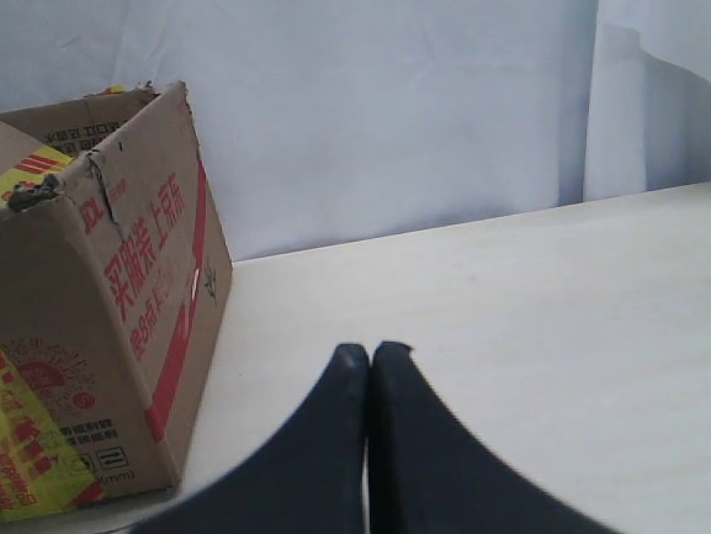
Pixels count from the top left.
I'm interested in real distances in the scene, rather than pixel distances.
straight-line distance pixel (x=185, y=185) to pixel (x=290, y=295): 151 mm
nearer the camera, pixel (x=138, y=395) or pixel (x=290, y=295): pixel (x=138, y=395)
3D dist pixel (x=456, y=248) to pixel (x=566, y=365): 221 mm
